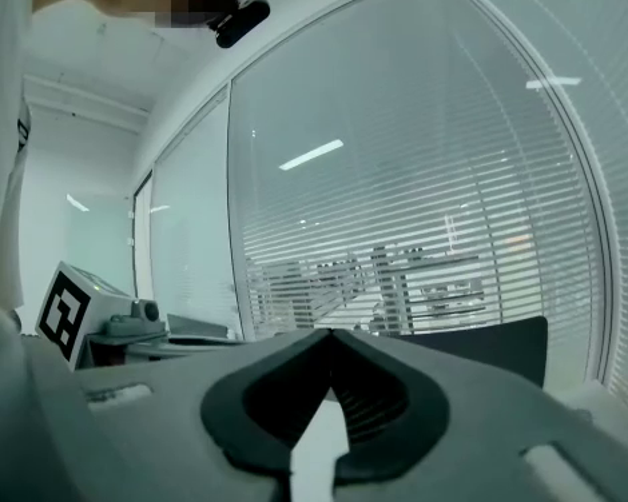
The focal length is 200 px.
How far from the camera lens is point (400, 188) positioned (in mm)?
504

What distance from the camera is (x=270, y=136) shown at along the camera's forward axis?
2.468ft

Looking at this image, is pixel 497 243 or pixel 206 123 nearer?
pixel 497 243

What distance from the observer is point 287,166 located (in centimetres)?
70.4

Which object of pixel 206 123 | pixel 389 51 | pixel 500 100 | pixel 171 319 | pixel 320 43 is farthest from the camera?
pixel 171 319

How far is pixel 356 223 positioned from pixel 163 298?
5.113ft

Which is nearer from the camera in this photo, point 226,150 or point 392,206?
point 392,206

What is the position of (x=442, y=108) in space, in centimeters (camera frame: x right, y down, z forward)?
(35.9, -39.6, 41.6)

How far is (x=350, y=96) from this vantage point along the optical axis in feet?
1.841

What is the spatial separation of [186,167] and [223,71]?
0.680m

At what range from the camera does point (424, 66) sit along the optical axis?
422 mm

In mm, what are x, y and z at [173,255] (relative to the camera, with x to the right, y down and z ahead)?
(-945, 49, 1233)

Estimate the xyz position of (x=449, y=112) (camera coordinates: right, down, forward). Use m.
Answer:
(0.373, -0.378, 0.407)

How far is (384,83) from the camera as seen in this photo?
1.632 feet

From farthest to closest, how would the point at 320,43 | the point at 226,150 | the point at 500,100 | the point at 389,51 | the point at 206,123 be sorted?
the point at 206,123
the point at 226,150
the point at 320,43
the point at 389,51
the point at 500,100

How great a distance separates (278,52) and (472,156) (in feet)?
3.390

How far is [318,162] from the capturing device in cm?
63.4

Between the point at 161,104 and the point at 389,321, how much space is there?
9.329 feet

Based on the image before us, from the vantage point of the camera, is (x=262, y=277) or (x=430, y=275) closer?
(x=430, y=275)

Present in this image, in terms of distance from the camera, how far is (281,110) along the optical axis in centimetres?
72.2

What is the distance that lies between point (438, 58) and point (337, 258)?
0.730 m

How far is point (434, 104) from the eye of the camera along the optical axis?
16.78 inches

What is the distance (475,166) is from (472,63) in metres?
0.352
